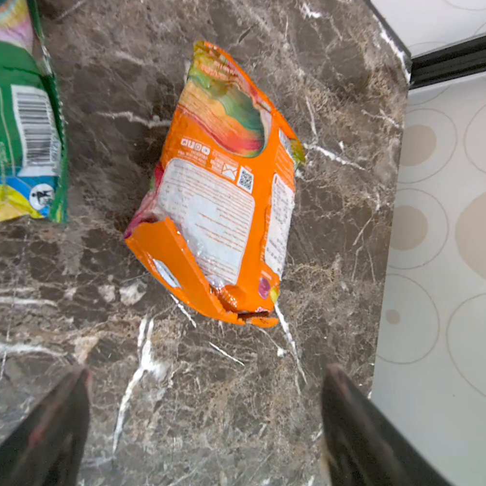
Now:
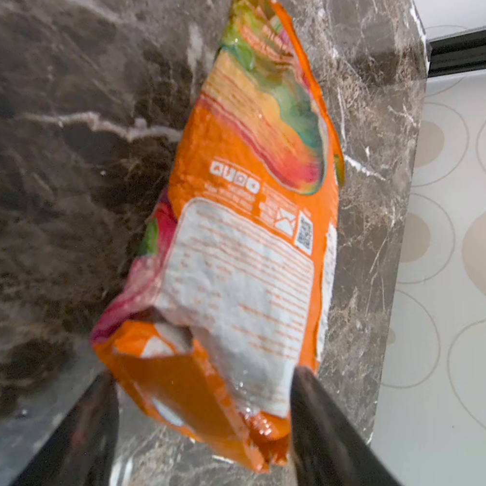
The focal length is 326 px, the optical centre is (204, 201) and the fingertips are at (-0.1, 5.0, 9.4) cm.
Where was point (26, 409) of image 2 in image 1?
[95, 264]
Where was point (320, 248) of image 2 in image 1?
[263, 192]
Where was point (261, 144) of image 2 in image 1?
[211, 128]
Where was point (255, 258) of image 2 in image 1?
[208, 189]
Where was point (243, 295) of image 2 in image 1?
[201, 208]
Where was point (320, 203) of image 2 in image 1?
[261, 164]
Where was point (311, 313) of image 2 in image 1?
[254, 229]
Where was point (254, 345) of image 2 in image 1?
[209, 237]
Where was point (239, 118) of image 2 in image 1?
[197, 115]
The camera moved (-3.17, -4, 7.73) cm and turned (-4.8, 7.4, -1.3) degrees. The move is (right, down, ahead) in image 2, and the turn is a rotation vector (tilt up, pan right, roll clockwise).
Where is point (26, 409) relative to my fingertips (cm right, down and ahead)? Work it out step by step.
In image 1: (95, 264)
Lens distortion: small
Without the rotation = (95, 264) rotated by (4.8, -7.4, 1.3) degrees = (46, 236)
Disparity in y = 236 - 409 = -173 px
Pixels from centre = 236 - 201 = 35 px
Depth = (focal length · move down - pixels from centre · move ahead) / disparity = (326 · (-4) - 35 · 7.73) / (-173) = (-1304 - 270.55) / (-173) = -1574.55 / (-173) = 9.1 cm
Right of the camera ≈ -5.0 cm
Down from the camera ≈ 5.5 cm
From the fingertips = (right, down, depth) - fingertips = (-5.0, 5.5, 9.1) - (-0.1, 5.0, 9.4) = (-4.9, 0.5, -0.3) cm
Between the fingers? maybe
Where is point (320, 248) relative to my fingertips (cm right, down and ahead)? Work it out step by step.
In image 1: (263, 192)
Lens distortion: small
Without the rotation = (263, 192) rotated by (4.8, -7.4, 1.3) degrees = (221, 166)
Disparity in x = 221 - 320 = -99 px
Pixels from centre = 221 - 204 = 17 px
Depth = (focal length · move right - pixels from centre · move ahead) / disparity = (326 · (-3.17) - 17 · 7.73) / (-99) = (-1033.42 - 131.41) / (-99) = -1164.83 / (-99) = 11.8 cm
Right of the camera = (x - centre x) · depth / focal length = (320 - 204) · 11.8 / 326 = 4.2 cm
Down from the camera = (y - centre y) · depth / focal length = (248 - 201) · 11.8 / 326 = 1.7 cm
From the fingertips = (right, down, depth) - fingertips = (4.2, 1.7, 11.8) - (-0.1, 5.0, 9.4) = (4.3, -3.3, 2.4) cm
Between the fingers? no
